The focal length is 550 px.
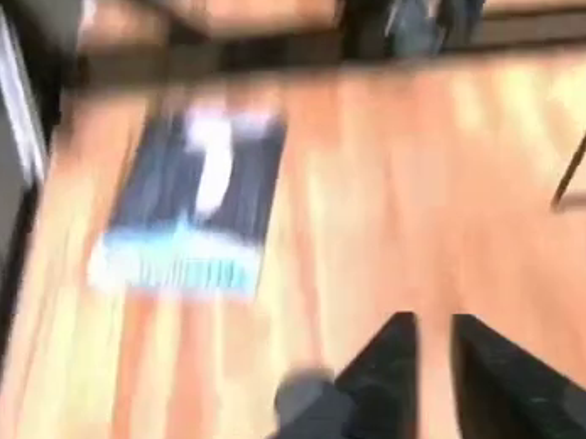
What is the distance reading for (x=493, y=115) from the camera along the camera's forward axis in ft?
1.92

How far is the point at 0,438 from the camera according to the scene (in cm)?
47.5

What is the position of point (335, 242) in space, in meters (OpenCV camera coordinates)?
(0.043, 0.022, 0.528)

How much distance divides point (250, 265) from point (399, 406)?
459 millimetres

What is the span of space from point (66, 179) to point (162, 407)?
0.28 m

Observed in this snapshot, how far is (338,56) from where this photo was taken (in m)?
0.65

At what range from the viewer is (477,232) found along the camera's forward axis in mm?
511

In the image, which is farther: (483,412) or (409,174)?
(409,174)

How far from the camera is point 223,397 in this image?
46.4 centimetres

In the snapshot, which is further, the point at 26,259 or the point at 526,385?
the point at 26,259

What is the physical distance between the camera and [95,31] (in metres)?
0.73

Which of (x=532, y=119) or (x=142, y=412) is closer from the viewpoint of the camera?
(x=142, y=412)

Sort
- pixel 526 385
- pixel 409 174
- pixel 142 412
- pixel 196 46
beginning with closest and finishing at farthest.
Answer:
1. pixel 526 385
2. pixel 142 412
3. pixel 409 174
4. pixel 196 46

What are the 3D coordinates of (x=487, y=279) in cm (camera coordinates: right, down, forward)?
(18.0, 5.5, 48.3)

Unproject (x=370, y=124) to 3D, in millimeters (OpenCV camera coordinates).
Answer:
(88, -105, 602)

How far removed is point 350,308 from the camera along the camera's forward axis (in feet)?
1.60

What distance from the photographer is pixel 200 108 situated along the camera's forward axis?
63.7cm

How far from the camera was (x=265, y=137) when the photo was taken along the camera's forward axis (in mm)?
604

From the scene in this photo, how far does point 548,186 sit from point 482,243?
0.331ft

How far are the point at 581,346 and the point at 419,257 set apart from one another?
0.541ft

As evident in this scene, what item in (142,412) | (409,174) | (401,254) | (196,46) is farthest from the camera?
(196,46)

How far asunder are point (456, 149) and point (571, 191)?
0.415ft

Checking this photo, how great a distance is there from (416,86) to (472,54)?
0.09 meters
